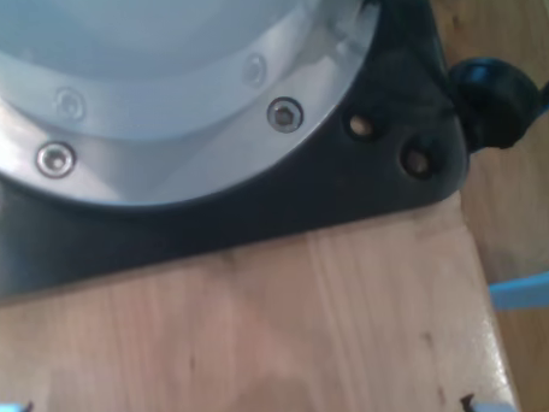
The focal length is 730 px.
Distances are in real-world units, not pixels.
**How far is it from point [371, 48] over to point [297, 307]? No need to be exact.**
About 0.07m.

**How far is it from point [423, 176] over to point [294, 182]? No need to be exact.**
About 0.04m.

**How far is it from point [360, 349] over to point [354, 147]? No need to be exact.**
About 0.05m.

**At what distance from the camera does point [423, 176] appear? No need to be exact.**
It's 0.19m away.

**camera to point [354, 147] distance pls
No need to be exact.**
Around 0.19m.

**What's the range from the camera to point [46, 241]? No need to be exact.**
I'd say 0.18m.

